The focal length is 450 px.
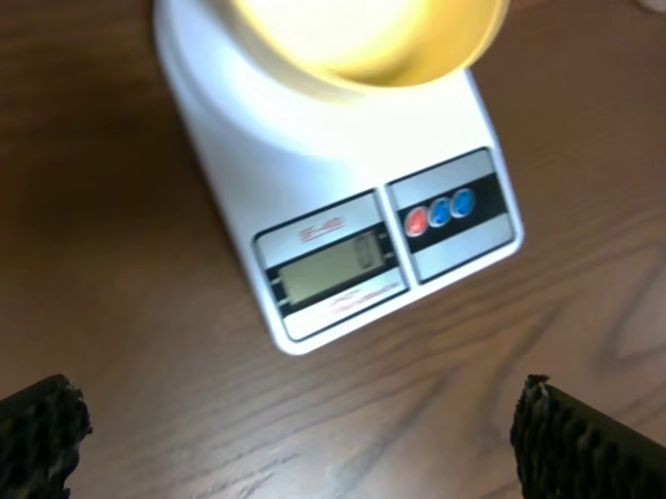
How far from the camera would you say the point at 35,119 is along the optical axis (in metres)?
0.201

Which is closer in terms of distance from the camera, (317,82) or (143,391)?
(317,82)

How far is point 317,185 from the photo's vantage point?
21.6 centimetres

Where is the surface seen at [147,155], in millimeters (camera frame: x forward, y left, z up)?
(215, 91, 46)

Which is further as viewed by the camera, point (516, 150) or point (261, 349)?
point (516, 150)

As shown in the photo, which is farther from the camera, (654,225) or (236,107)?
(654,225)

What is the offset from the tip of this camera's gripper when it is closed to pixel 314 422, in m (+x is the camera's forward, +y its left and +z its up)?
(0.132, 0.002, -0.054)

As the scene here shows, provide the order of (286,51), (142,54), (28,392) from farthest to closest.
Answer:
(142,54) > (286,51) > (28,392)

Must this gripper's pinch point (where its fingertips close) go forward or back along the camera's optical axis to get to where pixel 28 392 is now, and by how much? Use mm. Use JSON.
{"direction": "back", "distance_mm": 19}

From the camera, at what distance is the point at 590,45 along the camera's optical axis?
0.313 m

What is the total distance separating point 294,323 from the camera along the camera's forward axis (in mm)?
212

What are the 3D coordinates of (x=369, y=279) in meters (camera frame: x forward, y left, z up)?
(0.226, -0.018, -0.015)

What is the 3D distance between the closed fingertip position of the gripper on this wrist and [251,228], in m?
0.122

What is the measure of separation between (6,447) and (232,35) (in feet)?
0.571

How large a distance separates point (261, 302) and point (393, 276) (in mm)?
68

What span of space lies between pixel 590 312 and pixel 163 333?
0.829 feet

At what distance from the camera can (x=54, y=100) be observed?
20.4 centimetres

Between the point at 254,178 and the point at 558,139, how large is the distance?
204 millimetres

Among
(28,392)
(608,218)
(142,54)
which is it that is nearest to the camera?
(28,392)

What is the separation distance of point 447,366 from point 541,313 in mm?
71

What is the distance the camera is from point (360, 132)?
0.705 feet

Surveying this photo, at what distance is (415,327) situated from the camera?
0.250m

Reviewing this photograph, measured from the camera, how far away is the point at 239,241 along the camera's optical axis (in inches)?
8.03

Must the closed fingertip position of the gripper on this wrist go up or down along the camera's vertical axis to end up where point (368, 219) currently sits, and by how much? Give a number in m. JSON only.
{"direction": "up", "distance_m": 0.048}

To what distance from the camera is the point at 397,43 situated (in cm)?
21.7

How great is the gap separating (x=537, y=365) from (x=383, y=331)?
0.329 ft

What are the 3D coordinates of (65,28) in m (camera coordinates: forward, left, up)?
(0.209, 0.130, 0.108)
